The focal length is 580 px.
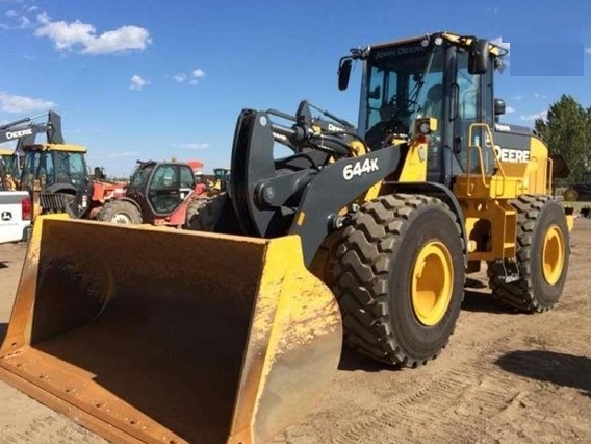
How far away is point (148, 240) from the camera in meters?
4.03

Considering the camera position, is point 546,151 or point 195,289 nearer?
point 195,289

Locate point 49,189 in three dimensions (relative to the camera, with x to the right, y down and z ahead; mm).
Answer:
(-6698, -892, 15727)

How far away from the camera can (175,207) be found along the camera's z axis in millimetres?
13958

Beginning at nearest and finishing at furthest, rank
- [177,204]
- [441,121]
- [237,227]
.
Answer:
1. [237,227]
2. [441,121]
3. [177,204]

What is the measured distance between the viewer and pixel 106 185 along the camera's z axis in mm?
14306

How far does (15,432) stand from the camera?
337 centimetres

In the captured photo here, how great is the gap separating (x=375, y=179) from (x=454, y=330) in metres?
1.57

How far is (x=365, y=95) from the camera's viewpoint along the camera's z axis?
6.27m

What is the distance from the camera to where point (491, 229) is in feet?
19.9

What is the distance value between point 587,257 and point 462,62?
24.4 feet

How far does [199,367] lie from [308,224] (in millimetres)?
1210

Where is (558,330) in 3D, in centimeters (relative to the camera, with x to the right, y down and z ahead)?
(257, 106, 568)

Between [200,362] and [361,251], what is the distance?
131 cm

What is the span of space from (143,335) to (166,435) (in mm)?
1324

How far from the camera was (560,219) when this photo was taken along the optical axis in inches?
269

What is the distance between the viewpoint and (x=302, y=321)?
3198mm

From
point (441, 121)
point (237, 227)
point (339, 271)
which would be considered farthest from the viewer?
point (441, 121)

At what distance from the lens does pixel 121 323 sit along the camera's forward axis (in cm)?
447

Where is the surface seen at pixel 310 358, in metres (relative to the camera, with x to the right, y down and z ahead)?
(0.08, 0.76, 3.24)

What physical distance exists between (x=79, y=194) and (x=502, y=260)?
1224cm

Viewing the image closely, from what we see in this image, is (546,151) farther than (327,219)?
Yes

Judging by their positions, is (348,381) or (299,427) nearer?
(299,427)
